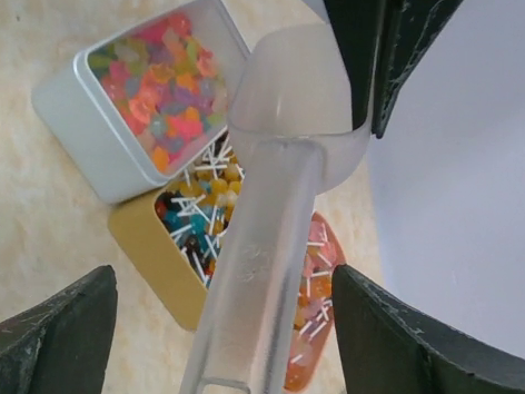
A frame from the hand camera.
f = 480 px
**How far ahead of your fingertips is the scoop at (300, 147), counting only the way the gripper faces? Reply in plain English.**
The approach depth from the fingertips to the scoop at (300, 147) is about 5.1 centimetres.

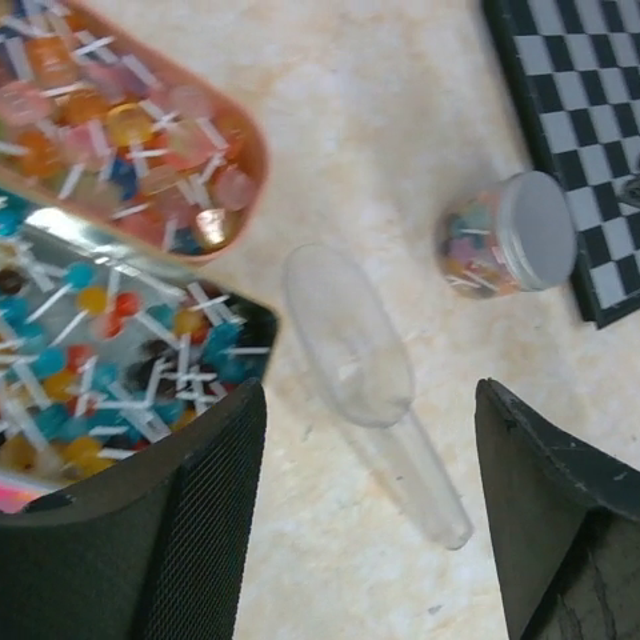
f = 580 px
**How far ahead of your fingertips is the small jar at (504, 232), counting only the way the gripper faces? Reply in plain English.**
The approach depth from the fingertips to the small jar at (504, 232) is about 21.3 centimetres.

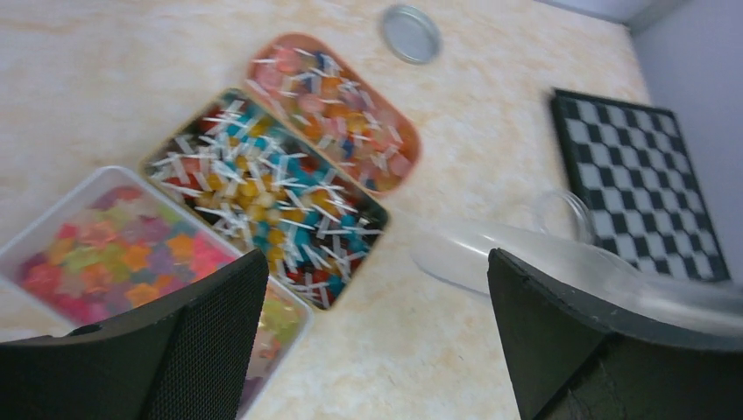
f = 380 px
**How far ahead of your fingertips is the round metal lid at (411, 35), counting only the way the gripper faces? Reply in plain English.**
The approach depth from the fingertips to the round metal lid at (411, 35) is about 41.8 centimetres.

